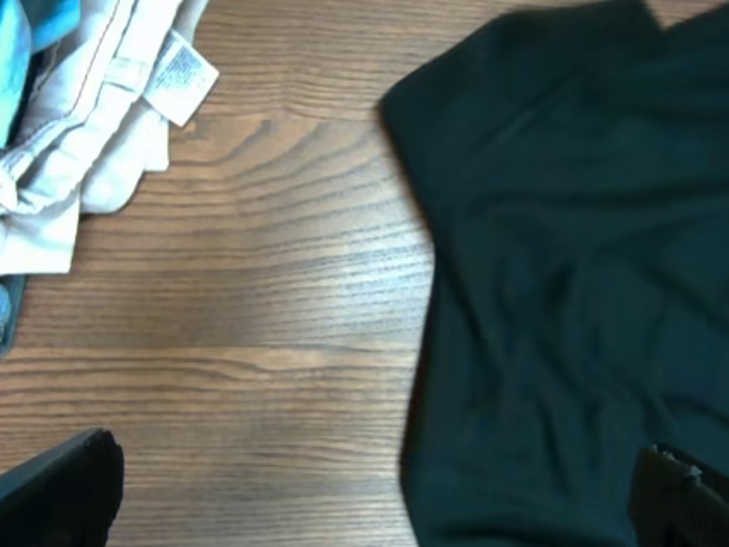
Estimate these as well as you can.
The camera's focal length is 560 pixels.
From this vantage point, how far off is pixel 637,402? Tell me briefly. 30.7 cm from the camera.
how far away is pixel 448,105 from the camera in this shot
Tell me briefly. Around 30.6 cm.
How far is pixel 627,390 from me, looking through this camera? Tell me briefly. Estimated at 30.7 cm.
